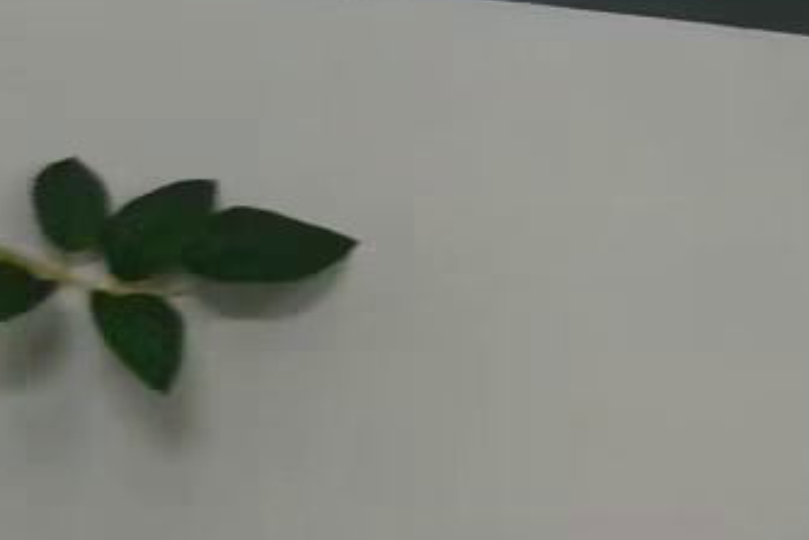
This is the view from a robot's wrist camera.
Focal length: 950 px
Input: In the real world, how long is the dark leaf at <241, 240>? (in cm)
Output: 7.0
